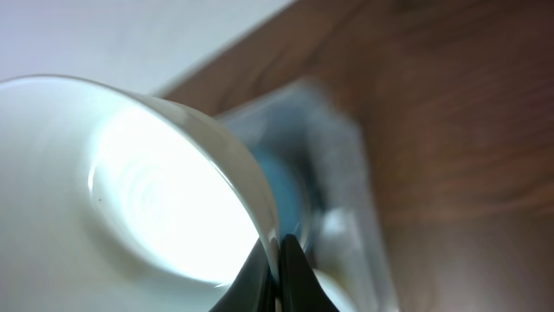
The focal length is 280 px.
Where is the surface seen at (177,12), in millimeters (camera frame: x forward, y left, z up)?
(390, 135, 199)

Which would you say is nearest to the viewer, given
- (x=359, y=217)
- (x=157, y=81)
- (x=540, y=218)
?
(x=540, y=218)

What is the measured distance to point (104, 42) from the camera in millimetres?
424

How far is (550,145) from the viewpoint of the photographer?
0.256 metres

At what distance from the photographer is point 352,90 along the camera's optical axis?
1.210 ft

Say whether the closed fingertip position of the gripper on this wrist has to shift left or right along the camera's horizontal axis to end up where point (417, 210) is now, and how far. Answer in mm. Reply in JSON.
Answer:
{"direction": "right", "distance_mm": 165}

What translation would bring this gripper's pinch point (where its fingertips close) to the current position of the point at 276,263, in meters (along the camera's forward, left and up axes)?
(-0.018, -0.001, 0.005)

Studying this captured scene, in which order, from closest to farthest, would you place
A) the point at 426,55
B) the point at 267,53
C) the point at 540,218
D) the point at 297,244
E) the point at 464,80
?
1. the point at 297,244
2. the point at 540,218
3. the point at 464,80
4. the point at 426,55
5. the point at 267,53

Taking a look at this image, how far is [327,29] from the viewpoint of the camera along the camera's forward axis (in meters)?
0.390

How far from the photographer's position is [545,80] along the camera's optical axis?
25.8 cm

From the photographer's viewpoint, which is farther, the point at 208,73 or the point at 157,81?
the point at 157,81

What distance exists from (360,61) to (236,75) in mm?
220

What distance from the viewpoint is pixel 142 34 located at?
42.2 centimetres

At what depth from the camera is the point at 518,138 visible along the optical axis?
0.883ft

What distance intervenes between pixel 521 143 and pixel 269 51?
341 millimetres

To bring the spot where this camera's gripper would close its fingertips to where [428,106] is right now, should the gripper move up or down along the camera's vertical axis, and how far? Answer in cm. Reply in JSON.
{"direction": "up", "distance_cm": 9.0}

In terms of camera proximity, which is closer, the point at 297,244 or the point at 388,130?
the point at 297,244

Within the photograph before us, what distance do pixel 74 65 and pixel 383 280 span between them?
1.880ft

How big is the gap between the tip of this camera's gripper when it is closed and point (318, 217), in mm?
310

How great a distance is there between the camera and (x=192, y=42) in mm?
469

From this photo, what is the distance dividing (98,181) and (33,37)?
0.394 metres

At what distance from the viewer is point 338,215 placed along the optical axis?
1.237 ft

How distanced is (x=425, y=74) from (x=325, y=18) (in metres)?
0.161

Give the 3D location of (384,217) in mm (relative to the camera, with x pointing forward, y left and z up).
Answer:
(343, -135, -76)

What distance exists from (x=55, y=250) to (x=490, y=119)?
0.365 metres

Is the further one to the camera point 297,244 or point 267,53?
point 267,53

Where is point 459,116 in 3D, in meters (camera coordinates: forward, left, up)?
(0.298, -0.198, 0.041)
